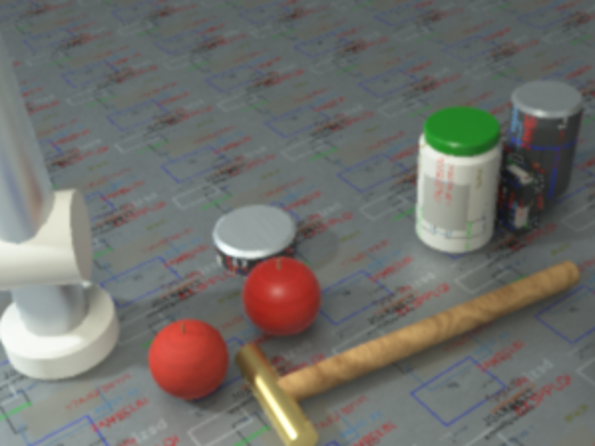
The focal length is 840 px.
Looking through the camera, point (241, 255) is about 833 millimetres away.
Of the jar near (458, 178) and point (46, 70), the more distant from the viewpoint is point (46, 70).
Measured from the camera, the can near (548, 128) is 870 millimetres away.
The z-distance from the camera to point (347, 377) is 722 millimetres.
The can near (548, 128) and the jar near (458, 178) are 134 millimetres apart.
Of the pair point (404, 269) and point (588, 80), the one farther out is point (588, 80).
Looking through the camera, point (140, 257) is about 890 millimetres away.
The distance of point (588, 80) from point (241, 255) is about 573 millimetres.
